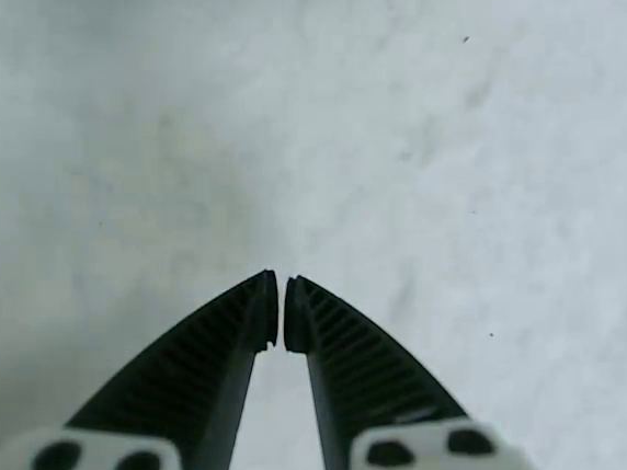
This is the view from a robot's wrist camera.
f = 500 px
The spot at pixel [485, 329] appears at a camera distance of 0.176 meters.
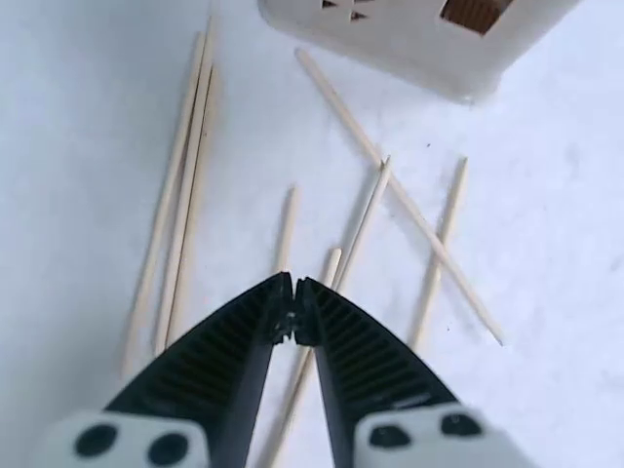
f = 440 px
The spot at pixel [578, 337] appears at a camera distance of 0.244 meters.
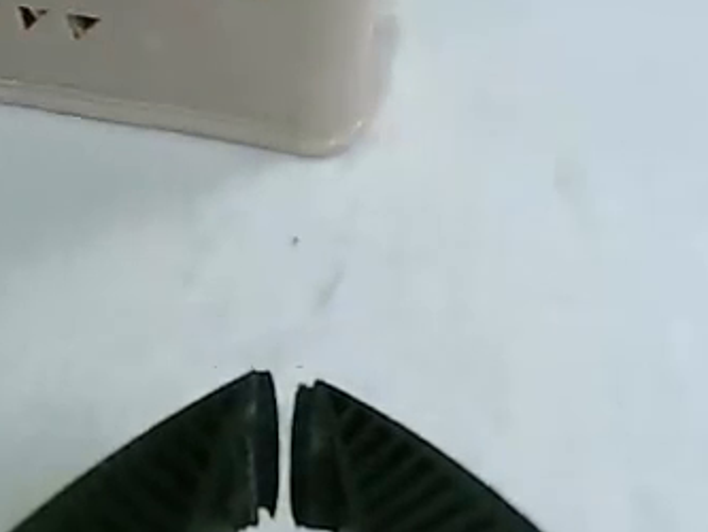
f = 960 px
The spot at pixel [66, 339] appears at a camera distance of 0.259 meters.
